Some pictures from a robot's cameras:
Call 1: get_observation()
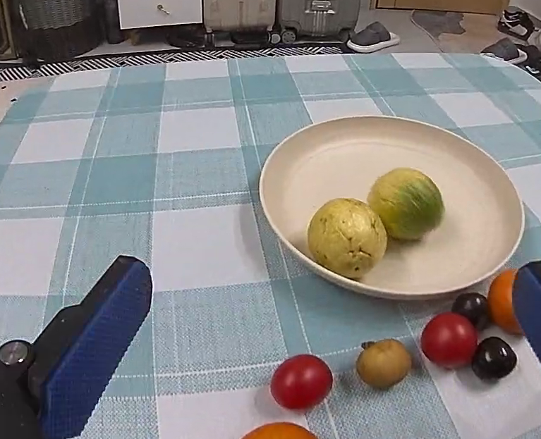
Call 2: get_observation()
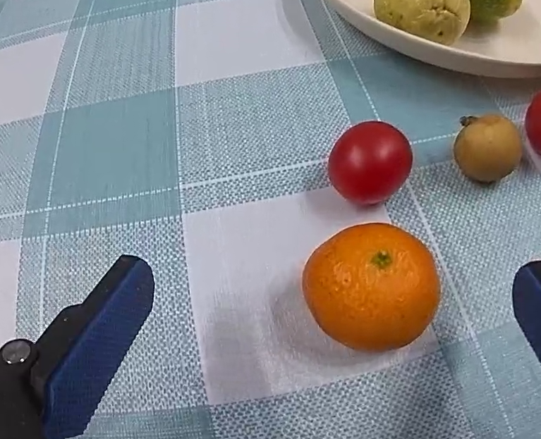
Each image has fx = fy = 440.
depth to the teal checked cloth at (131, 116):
21.5 centimeters.
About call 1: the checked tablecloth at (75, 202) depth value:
37.0 centimeters.
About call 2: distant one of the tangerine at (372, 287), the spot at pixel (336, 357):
The spot at pixel (336, 357).
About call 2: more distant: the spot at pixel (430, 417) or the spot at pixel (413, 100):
The spot at pixel (413, 100).
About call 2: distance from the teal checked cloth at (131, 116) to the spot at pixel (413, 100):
14.8 centimeters.
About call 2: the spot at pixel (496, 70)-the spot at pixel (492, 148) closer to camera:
The spot at pixel (492, 148).
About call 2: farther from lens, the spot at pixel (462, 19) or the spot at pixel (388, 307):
The spot at pixel (462, 19).
